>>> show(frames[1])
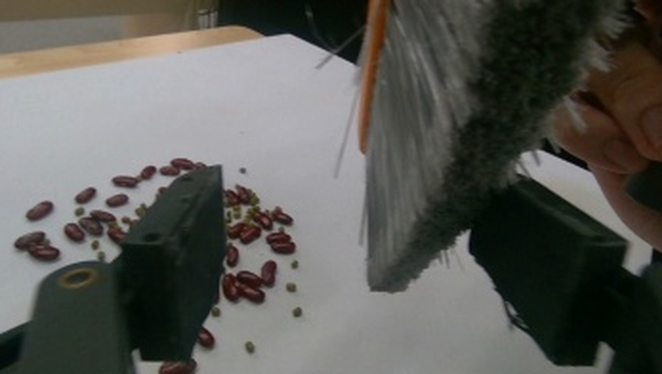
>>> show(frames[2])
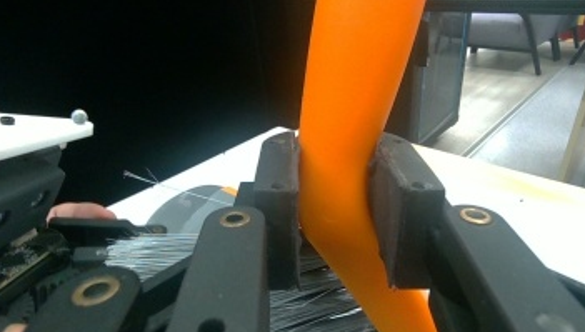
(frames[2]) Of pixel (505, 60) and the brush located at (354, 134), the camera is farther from pixel (505, 60).
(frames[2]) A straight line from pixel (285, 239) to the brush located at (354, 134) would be 3.2 centimeters long.
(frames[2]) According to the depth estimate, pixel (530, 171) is 168.6 centimeters from the camera.
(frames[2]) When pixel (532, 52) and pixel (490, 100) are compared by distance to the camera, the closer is pixel (490, 100).
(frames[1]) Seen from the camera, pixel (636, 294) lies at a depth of 7.0 centimeters.
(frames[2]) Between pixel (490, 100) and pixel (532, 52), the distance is 92.4 centimeters.
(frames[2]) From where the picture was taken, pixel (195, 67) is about 116.7 centimeters away.
